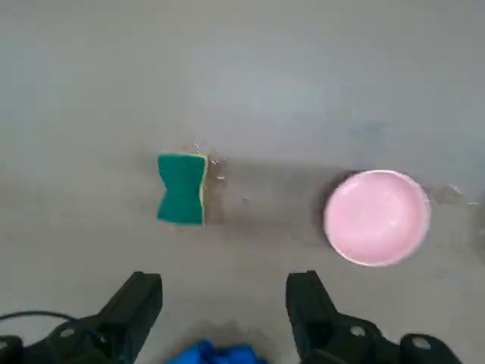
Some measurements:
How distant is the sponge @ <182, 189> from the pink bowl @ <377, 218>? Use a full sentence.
The pink bowl @ <377, 218> and the sponge @ <182, 189> sit about 28.8 cm from each other.
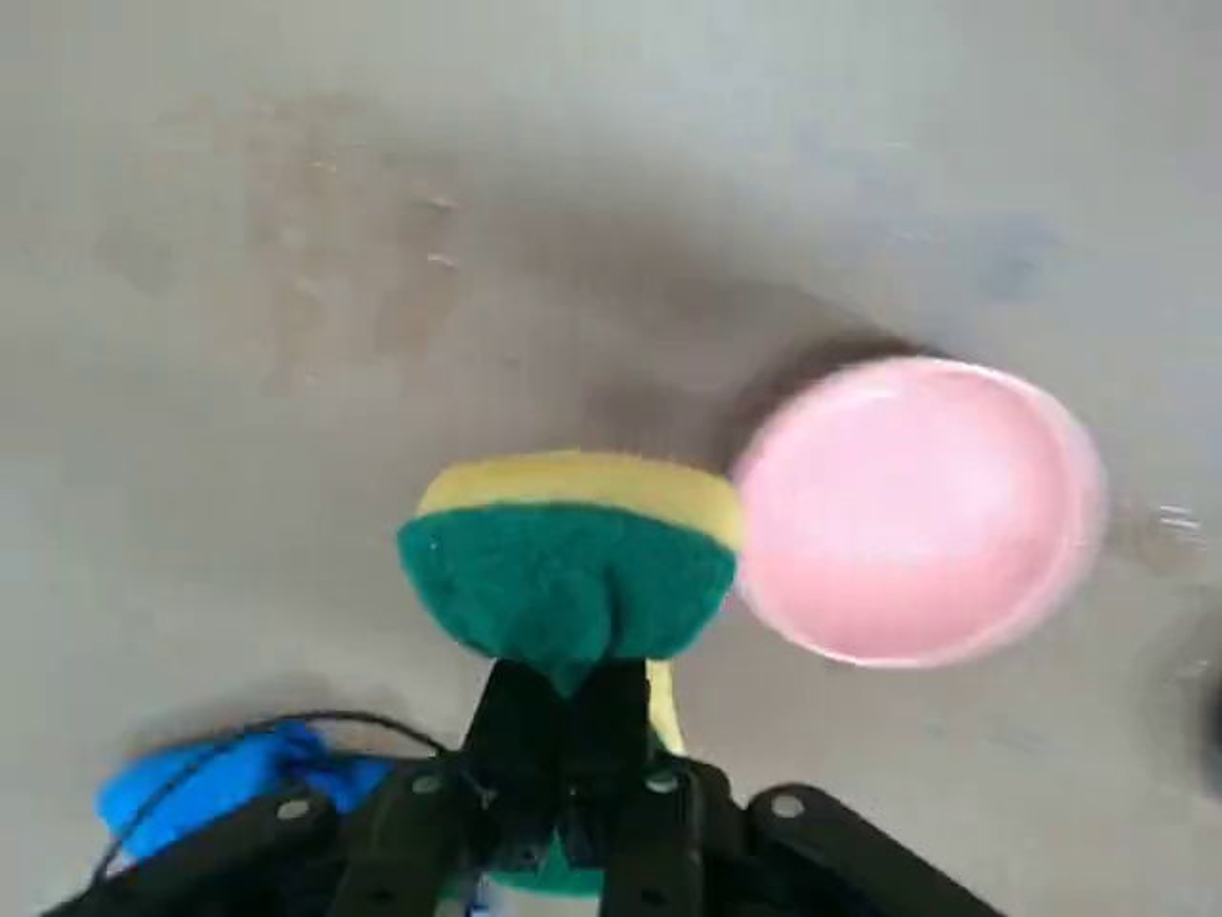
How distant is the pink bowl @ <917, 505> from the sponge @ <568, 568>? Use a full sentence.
The sponge @ <568, 568> and the pink bowl @ <917, 505> sit about 23.7 cm from each other.
